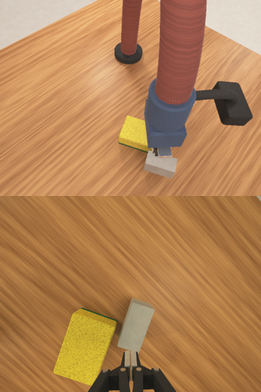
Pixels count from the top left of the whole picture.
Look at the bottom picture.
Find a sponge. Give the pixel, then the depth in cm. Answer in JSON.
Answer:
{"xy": [85, 346], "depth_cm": 20.7}

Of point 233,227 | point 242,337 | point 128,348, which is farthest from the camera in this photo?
point 242,337

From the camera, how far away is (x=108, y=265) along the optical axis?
0.753 ft

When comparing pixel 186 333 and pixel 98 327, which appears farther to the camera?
pixel 186 333

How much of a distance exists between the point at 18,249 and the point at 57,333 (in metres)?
0.145

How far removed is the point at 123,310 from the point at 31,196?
0.219 meters

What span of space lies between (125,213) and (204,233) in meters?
0.125

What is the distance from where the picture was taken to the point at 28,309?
23.6cm

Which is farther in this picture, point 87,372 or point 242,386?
point 242,386

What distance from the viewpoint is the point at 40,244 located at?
0.224 m

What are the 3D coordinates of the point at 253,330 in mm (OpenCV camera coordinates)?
(207, 61, 245)

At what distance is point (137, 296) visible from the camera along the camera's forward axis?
23.6 cm

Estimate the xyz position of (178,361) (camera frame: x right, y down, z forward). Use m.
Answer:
(0.082, 0.115, 0.250)

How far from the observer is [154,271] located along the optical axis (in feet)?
0.759

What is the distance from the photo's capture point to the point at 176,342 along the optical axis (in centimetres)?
24.6

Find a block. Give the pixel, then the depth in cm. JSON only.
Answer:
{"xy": [135, 325], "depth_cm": 19.8}

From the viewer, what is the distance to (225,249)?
22.8cm

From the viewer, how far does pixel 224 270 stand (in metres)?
0.232

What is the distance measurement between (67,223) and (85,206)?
0.121 feet
